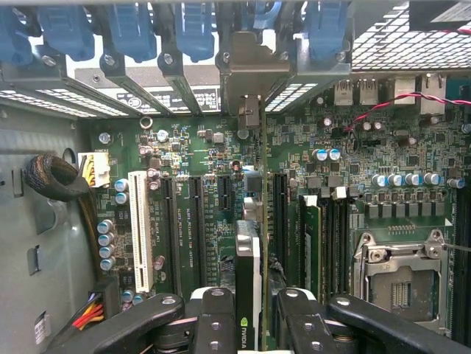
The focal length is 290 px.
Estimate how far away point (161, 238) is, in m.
0.215
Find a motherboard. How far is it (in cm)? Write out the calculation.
Location: (362, 206)
Edges: (96, 192), (455, 221)
Span in the image = √((455 − 96)² + (221 − 192)²) = 360 px
Physical span ≈ 27.4 cm
Distance from the camera = focal length × physical span ÷ span in the image = 290 × 27.4 ÷ 360 = 22.1 cm
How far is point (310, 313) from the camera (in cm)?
9.2
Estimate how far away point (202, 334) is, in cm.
7.8
